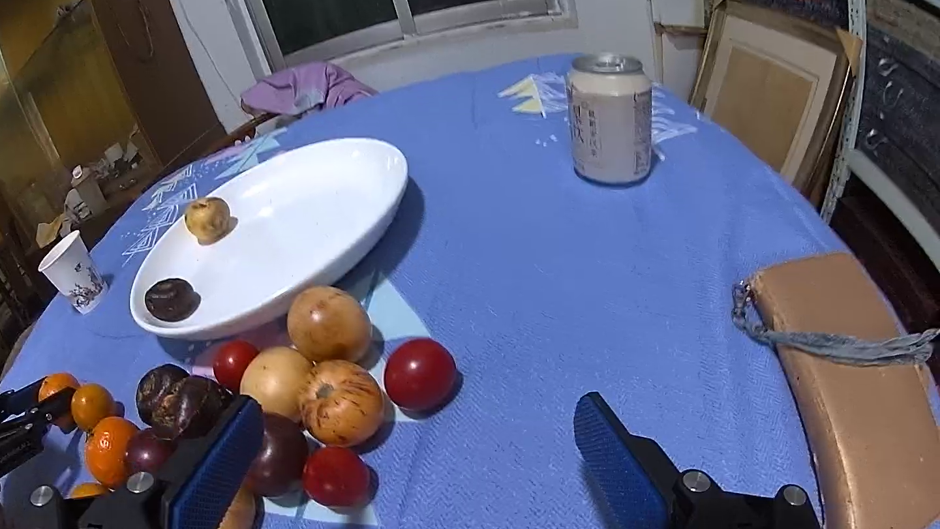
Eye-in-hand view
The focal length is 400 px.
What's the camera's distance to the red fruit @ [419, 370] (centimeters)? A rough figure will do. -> 17
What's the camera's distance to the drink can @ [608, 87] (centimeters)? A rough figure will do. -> 22
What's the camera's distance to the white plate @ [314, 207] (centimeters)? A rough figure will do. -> 35
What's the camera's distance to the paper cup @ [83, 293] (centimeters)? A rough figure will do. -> 35
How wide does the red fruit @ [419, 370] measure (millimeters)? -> 32
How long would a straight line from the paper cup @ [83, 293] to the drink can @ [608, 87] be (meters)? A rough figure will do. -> 0.56
